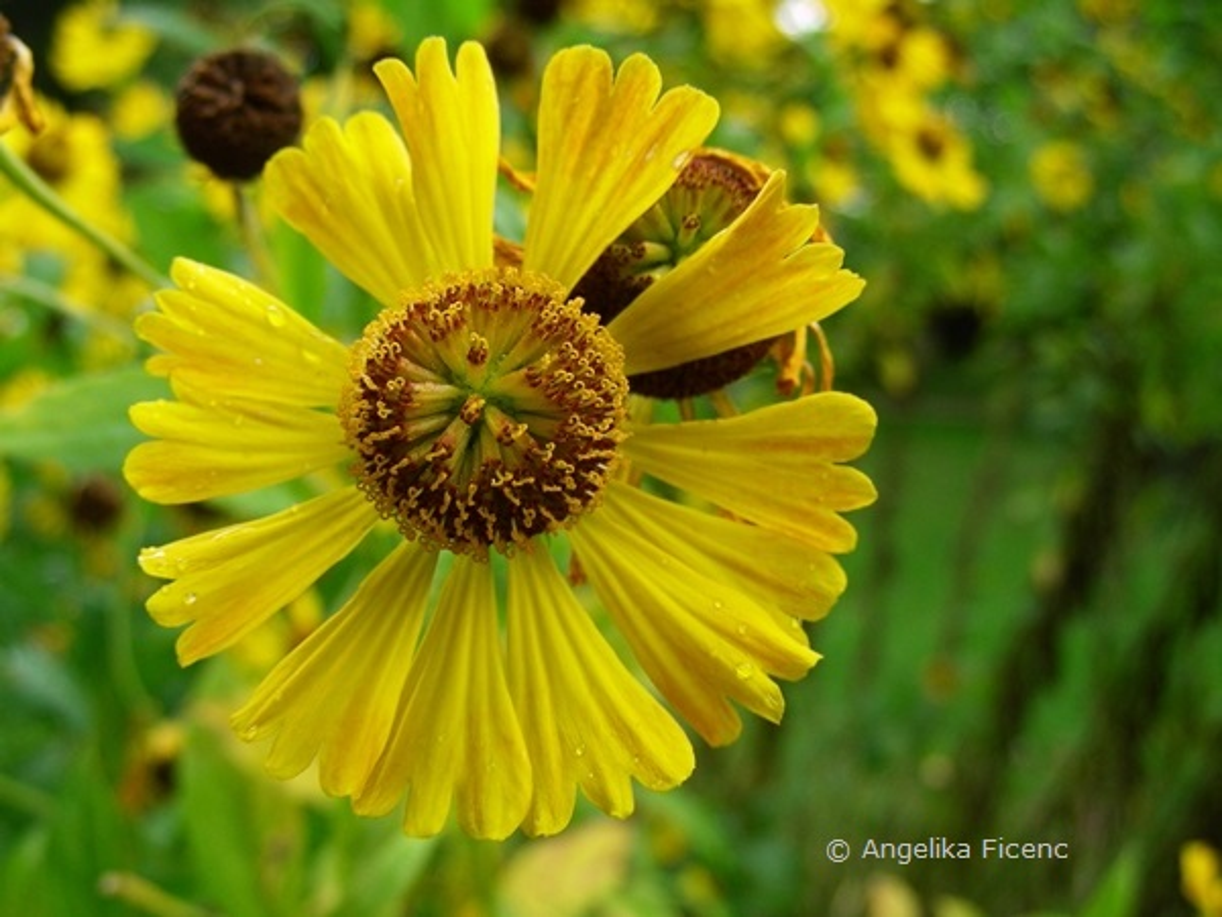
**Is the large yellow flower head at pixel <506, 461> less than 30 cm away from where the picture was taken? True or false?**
true

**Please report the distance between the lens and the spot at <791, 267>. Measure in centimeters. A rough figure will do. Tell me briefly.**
Depth: 15 cm.

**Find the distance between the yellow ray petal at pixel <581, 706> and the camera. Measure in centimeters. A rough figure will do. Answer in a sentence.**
The yellow ray petal at pixel <581, 706> sits about 15 cm away.

